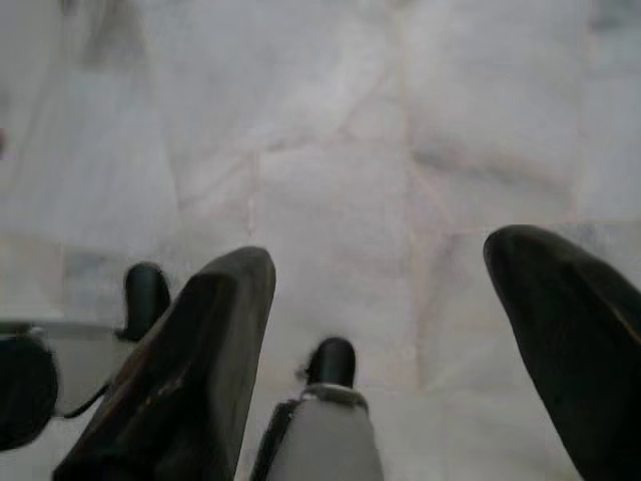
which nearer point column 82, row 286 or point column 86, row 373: point column 86, row 373
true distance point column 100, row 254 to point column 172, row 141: 0.218 meters
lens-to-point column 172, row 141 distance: 0.644 meters
